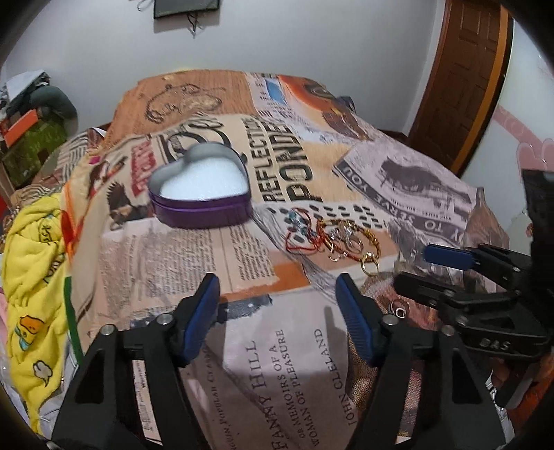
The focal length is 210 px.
- Is pixel (317, 224) more than 0.1 m from where the picture was taken?
(A) Yes
(B) No
- (A)
- Which is more close to camera, pixel (279, 239) or the newspaper-collage bedspread located at (277, 363)?
(A) pixel (279, 239)
(B) the newspaper-collage bedspread located at (277, 363)
- (B)
- Say whether pixel (262, 83) sits closer to the lens than pixel (173, 174) does.
(A) Yes
(B) No
- (B)
- How far back from the lens is pixel (337, 216)?
(A) 0.496 m
(B) 1.057 m
(C) 0.109 m
(D) 0.232 m
- (D)
- Length of the straight line joining the newspaper-collage bedspread located at (277, 363) and pixel (337, 216)?
(A) 0.364 m
(B) 0.166 m
(C) 0.112 m
(D) 0.246 m
- (B)
- Under 2.6 m from the camera, pixel (387, 61)?
(A) No
(B) Yes
- (B)
- I need to know: is pixel (343, 344) over 0.22 m from the camera?
(A) Yes
(B) No
- (B)
